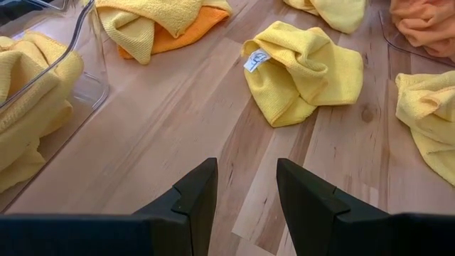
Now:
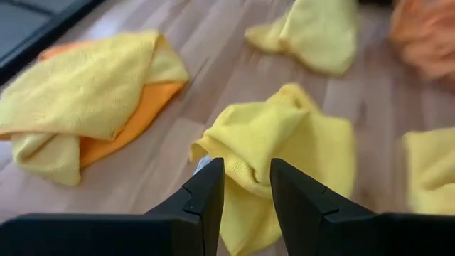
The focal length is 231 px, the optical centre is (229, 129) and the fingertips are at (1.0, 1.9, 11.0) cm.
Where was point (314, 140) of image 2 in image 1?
[333, 59]
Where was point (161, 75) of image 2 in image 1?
[214, 2]
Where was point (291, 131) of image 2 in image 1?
[320, 46]
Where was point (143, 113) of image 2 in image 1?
[199, 26]
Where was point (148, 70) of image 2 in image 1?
out of view
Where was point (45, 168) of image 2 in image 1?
[130, 38]
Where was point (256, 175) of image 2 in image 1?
[298, 58]
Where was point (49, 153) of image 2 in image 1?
[132, 31]
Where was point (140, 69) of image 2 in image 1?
out of view
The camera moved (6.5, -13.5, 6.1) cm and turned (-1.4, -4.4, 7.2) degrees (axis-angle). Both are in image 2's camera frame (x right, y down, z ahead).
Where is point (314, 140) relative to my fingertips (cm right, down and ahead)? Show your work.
In image 1: (333, 59)
Lens distortion: small
Corrected for the turn = (333, 59) rotated by (1.4, 4.4, -7.2) degrees = (346, 36)
Shift in y = 36 - 140 = -104 px
Pixels from centre = 36 - 129 = -93 px
Depth = (focal length × move down - pixels from centre × move ahead) / shift = (231 × (-13.5) - (-93) × 6.1) / (-104) = (-3118.5 - (-567.3)) / (-104) = -2551.2 / (-104) = 24.5 cm
Right of the camera = (x - centre x) × depth / focal length = (314 - 229) × 24.5 / 231 = 9.0 cm
Down from the camera = (y - centre y) × depth / focal length = (140 - 129) × 24.5 / 231 = 1.2 cm
Offset = (right, down, depth) - fingertips = (9.0, 1.2, 24.5) - (1.0, 1.9, 11.0) = (8.0, -0.7, 13.5) cm
Between the fingers? no
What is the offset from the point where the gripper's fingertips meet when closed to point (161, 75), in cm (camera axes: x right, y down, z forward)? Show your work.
In image 1: (214, 2)
Lens distortion: small
Corrected for the turn = (214, 2) rotated by (1.4, 4.4, -7.2) degrees = (215, -3)
Shift in y = -3 - 75 = -78 px
Pixels from centre = -3 - 129 = -132 px
Depth = (focal length × move down - pixels from centre × move ahead) / shift = (231 × (-13.5) - (-132) × 6.1) / (-78) = (-3118.5 - (-805.2)) / (-78) = -2313.3 / (-78) = 29.7 cm
Right of the camera = (x - centre x) × depth / focal length = (161 - 229) × 29.7 / 231 = -8.7 cm
Down from the camera = (y - centre y) × depth / focal length = (75 - 129) × 29.7 / 231 = -6.9 cm
Offset = (right, down, depth) - fingertips = (-8.7, -6.9, 29.7) - (1.0, 1.9, 11.0) = (-9.7, -8.8, 18.7) cm
Between the fingers? no
